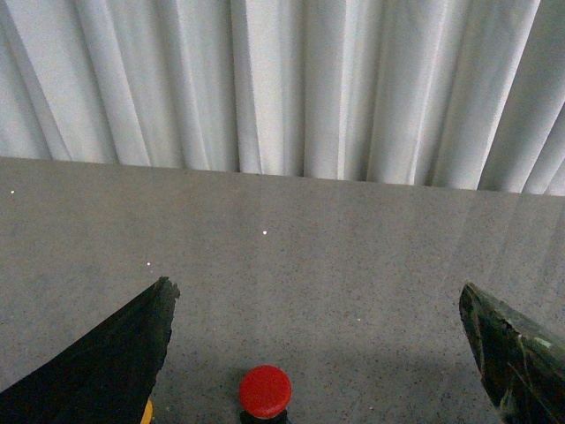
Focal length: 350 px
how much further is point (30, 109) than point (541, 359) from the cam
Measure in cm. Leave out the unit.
64.8
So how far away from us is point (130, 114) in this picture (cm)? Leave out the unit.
68.0
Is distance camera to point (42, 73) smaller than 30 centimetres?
No.
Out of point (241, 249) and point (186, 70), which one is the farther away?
point (186, 70)
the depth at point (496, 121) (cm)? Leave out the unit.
58.5
